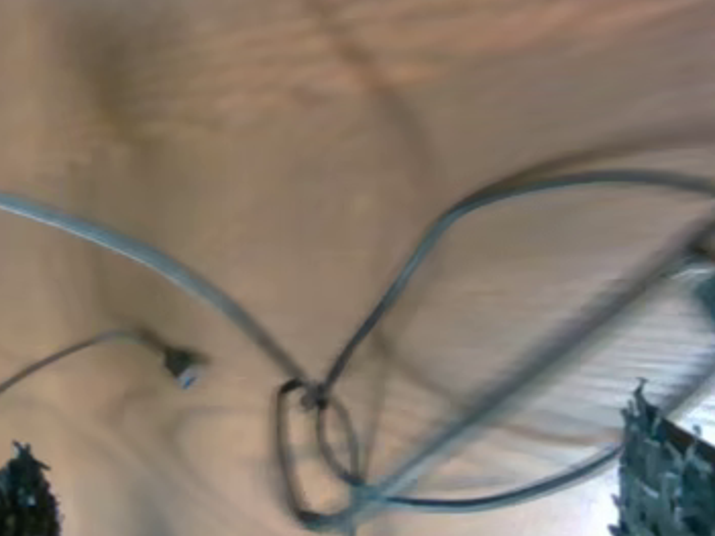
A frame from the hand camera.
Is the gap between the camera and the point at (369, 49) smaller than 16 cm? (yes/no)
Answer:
No.
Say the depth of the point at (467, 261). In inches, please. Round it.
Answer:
12
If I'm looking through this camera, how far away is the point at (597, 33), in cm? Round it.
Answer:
25
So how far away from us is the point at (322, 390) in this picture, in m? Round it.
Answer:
0.37
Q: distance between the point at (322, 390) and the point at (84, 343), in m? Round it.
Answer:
0.31
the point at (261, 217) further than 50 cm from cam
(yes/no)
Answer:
No.
